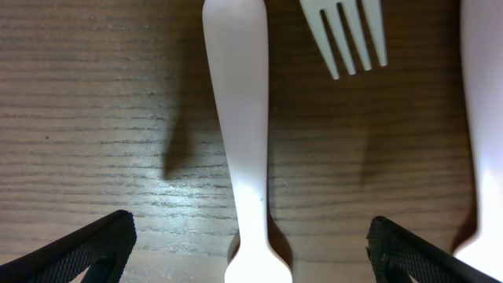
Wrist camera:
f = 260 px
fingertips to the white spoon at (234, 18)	8 centimeters
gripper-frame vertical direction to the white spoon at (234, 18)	up
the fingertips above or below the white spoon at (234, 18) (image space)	below
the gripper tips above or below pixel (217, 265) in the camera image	above
